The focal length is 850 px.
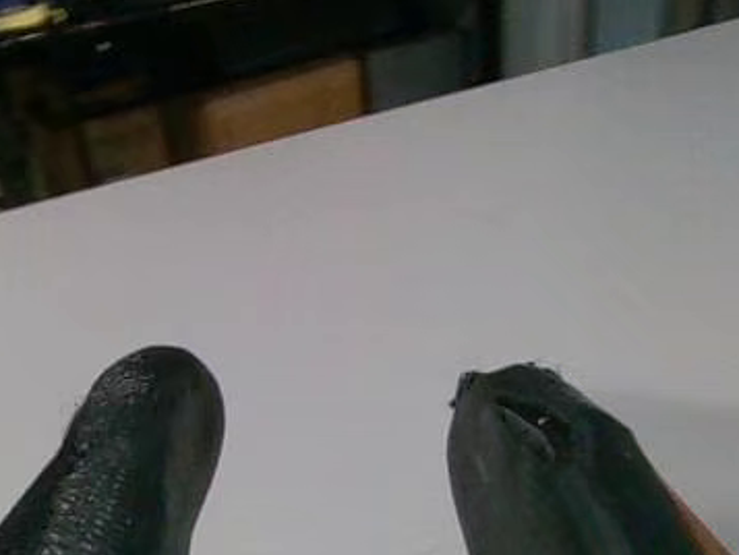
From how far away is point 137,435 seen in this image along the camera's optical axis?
0.240 ft

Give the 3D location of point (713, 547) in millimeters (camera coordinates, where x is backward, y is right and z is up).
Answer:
(-72, 28, -22)

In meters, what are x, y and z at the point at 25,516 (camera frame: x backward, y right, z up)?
(-0.064, -0.027, -0.019)

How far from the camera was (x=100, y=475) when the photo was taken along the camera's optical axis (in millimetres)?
67

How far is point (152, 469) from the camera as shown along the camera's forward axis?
6.9cm

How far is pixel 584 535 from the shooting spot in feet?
0.226

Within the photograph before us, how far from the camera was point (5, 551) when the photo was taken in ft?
0.198

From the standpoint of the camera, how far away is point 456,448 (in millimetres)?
106

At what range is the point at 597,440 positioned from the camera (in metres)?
0.075

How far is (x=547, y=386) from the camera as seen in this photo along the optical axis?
3.27 inches

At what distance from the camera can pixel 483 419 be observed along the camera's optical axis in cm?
9.2
